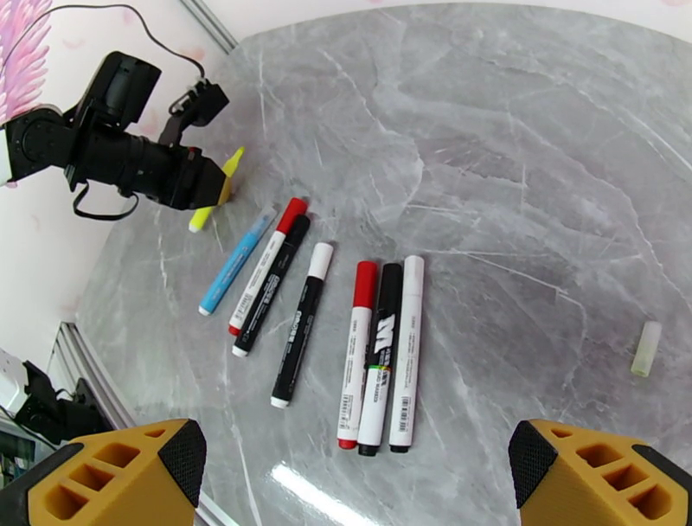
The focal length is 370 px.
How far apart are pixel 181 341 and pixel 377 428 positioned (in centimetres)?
25.0

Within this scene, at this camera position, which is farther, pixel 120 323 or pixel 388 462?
pixel 120 323

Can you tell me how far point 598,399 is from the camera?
0.190m

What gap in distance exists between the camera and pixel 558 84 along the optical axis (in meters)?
0.297

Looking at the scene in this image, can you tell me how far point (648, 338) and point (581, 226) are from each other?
10.3 cm

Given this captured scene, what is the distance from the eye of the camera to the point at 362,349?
0.868ft

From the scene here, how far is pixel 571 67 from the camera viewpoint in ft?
0.976

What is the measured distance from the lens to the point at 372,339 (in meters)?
0.267

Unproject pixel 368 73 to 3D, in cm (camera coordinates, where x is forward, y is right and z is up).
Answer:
(41.9, 1.6, 24.3)

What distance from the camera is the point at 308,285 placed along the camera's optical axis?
0.309 meters

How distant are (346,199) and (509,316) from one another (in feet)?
0.611

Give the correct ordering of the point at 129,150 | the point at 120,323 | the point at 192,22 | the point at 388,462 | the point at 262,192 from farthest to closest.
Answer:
the point at 192,22, the point at 120,323, the point at 262,192, the point at 129,150, the point at 388,462

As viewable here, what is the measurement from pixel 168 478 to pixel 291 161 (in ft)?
1.243

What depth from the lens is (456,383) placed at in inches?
9.40

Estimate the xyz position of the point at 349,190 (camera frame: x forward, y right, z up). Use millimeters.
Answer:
(350, -6, 71)

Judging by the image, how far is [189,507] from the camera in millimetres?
75

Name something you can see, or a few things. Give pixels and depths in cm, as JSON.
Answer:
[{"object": "pale loose cap", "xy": [645, 348], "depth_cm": 18.0}, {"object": "white cap", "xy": [321, 258], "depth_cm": 31.6}, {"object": "black cap", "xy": [300, 227], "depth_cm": 34.4}]

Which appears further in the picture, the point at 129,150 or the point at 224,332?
the point at 224,332
